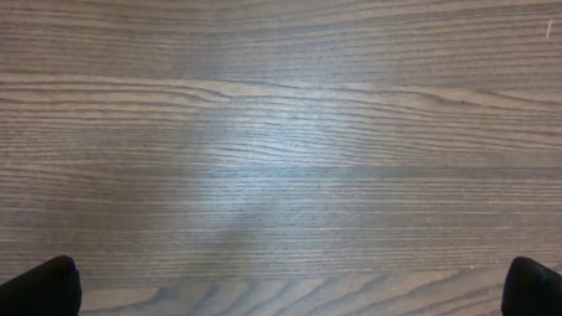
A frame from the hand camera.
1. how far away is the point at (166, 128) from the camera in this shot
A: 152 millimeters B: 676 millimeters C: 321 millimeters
C
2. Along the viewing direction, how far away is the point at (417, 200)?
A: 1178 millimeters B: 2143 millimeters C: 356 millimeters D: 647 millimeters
C
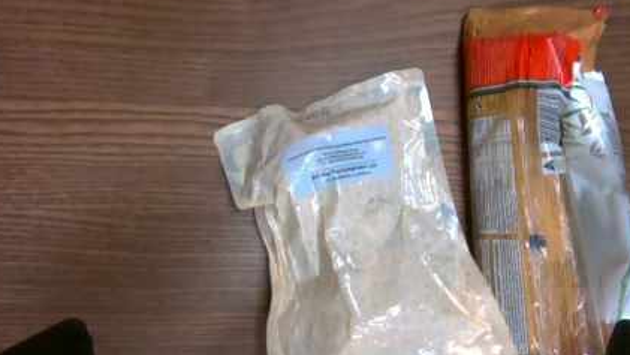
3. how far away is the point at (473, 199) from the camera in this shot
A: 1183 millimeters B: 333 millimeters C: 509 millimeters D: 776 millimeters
B
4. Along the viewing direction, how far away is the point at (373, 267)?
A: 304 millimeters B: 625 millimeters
A
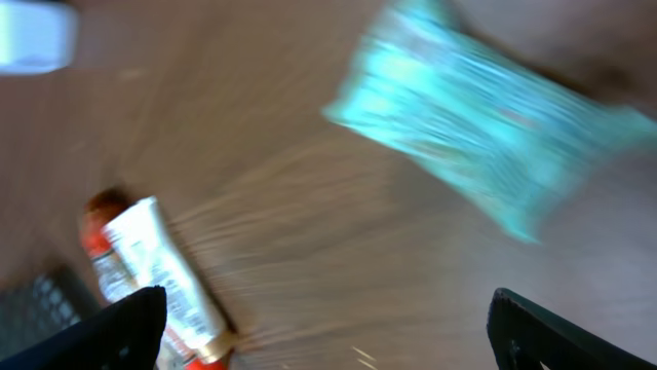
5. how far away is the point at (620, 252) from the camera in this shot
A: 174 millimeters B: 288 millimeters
A
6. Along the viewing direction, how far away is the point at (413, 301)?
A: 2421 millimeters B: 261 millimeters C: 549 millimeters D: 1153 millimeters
B
